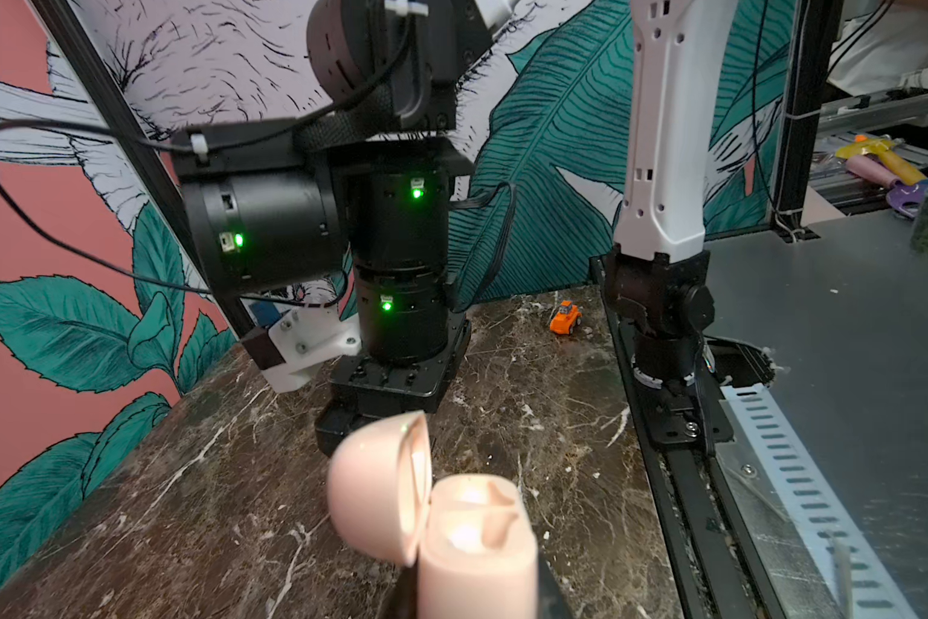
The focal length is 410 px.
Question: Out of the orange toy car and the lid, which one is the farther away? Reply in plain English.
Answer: In terms of distance to the camera, between the orange toy car and the lid the larger belongs to the orange toy car.

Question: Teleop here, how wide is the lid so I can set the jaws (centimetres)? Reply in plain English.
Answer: To grasp the lid, the gripper must open about 2.0 centimetres.

